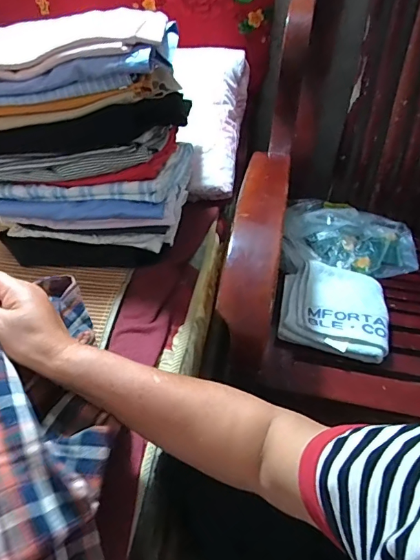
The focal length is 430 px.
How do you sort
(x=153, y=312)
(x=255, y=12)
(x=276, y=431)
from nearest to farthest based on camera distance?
(x=276, y=431)
(x=153, y=312)
(x=255, y=12)

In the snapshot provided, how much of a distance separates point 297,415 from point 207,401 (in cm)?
8.7

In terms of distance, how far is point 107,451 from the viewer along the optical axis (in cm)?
39.9

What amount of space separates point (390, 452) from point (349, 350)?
0.42m

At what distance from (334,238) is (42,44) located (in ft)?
2.14

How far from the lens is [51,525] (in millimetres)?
341

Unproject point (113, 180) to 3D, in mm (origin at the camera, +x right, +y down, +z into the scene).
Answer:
(-136, -141, 610)

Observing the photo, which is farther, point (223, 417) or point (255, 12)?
point (255, 12)

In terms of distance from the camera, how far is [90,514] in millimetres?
365

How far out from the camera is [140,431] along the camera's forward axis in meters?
0.42

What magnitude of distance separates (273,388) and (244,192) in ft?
1.00

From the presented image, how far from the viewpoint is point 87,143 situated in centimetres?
60.0

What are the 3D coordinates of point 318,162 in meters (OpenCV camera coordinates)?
(0.248, -0.270, 0.984)

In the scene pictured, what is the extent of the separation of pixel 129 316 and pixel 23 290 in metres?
0.20

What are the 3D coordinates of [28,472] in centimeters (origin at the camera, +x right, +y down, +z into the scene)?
(-14.9, 15.8, 35.2)

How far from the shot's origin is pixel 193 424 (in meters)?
0.41

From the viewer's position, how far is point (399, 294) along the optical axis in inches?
32.42

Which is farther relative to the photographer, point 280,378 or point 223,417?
point 280,378

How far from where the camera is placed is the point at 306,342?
28.06 inches

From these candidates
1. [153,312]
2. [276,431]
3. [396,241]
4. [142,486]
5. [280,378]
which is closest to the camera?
[276,431]

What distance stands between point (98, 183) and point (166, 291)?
0.609ft

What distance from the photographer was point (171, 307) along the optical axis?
635 mm

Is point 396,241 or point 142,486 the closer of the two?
point 142,486
